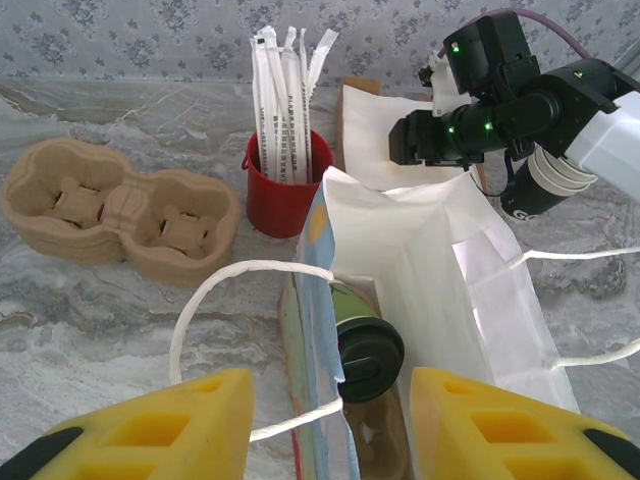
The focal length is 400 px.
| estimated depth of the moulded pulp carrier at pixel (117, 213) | 38.5 centimetres |
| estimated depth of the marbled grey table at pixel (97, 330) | 43.5 centimetres |
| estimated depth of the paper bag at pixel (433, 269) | 33.5 centimetres |
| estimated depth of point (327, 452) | 22.3 centimetres |
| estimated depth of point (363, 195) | 27.8 centimetres |
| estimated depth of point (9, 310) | 42.8 centimetres |
